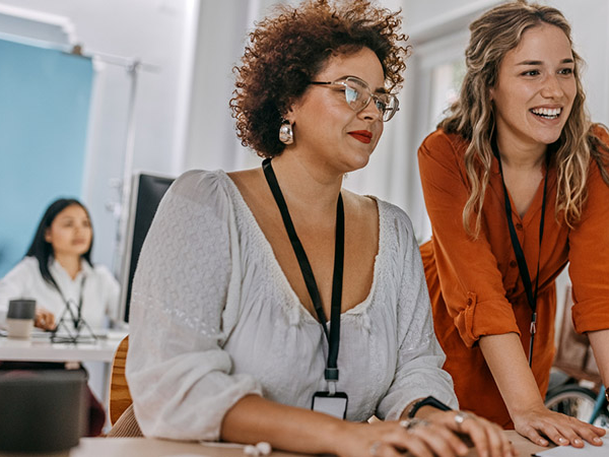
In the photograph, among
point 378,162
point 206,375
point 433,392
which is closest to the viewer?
point 206,375

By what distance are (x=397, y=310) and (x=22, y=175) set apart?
13.5ft

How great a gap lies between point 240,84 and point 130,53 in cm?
422

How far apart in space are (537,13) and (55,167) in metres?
4.05

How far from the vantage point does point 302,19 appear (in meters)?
1.39

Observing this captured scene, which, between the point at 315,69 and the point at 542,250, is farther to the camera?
the point at 542,250

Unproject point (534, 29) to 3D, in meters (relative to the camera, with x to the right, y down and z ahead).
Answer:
(0.52, -0.45, 1.56)

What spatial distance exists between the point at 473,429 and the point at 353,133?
1.94ft

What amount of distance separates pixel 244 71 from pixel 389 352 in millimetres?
653

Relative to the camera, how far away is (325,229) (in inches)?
51.6

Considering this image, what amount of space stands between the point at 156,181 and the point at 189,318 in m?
1.38

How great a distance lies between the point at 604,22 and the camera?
3.07 meters

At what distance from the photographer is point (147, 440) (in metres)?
0.99

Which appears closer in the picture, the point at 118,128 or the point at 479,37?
the point at 479,37

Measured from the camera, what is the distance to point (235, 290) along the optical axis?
114cm

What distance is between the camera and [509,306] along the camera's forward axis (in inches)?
57.0

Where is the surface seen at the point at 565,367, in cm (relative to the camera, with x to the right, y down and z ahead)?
(105, 56, 274)

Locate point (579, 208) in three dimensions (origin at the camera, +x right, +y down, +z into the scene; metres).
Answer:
(0.63, -0.05, 1.56)

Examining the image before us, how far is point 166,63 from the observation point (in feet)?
18.0

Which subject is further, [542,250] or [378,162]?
[378,162]

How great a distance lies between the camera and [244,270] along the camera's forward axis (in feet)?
3.82

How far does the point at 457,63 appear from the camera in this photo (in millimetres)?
4354

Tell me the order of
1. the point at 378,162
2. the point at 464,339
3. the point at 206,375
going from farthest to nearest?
the point at 378,162
the point at 464,339
the point at 206,375
